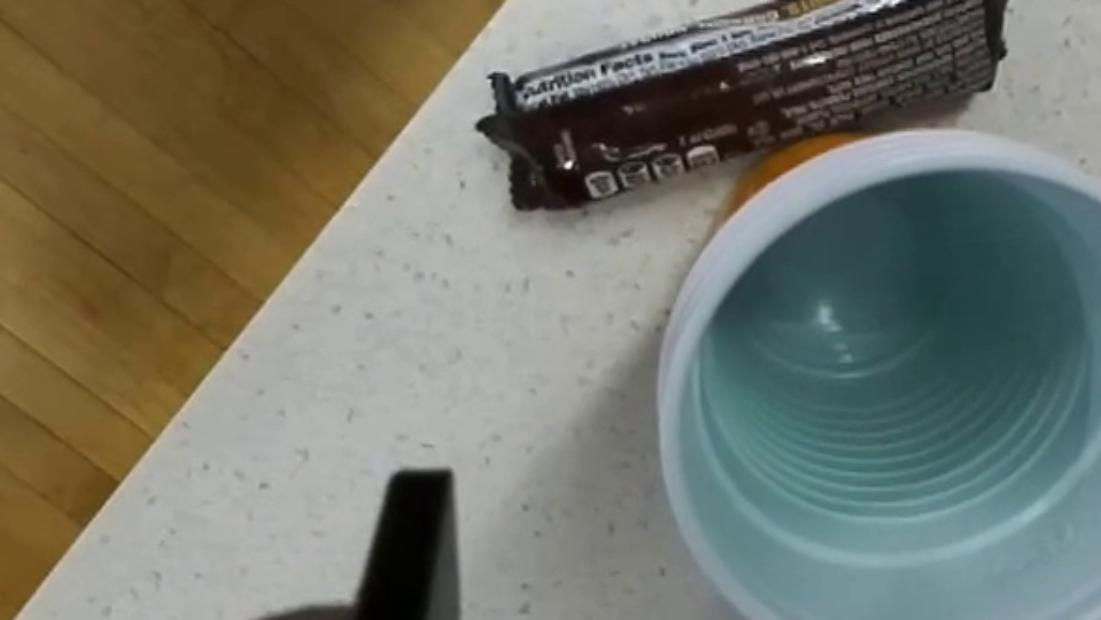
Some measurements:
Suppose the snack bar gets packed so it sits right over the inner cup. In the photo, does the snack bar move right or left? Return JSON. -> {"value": "right"}
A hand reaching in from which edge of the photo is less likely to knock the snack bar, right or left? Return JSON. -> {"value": "left"}
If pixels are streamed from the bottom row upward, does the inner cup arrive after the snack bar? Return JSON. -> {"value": "no"}
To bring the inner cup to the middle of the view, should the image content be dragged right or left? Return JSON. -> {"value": "left"}
